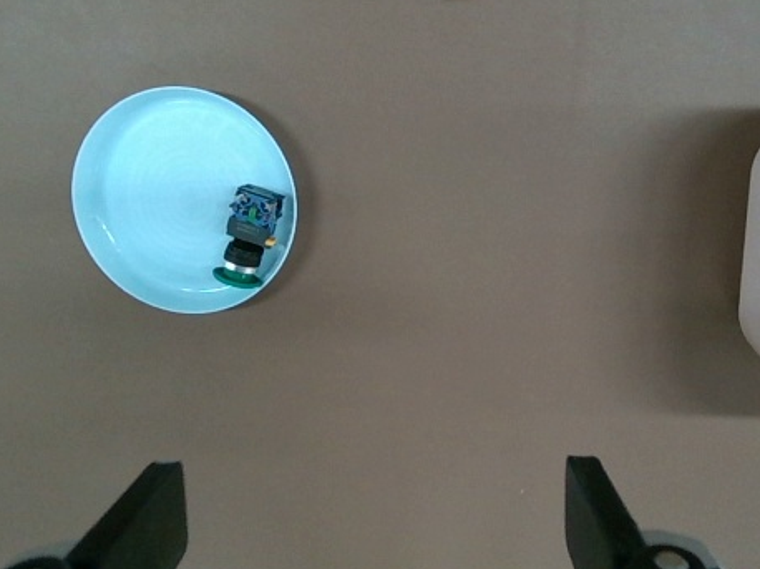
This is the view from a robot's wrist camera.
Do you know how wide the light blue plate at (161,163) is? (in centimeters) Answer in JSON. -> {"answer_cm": 19}
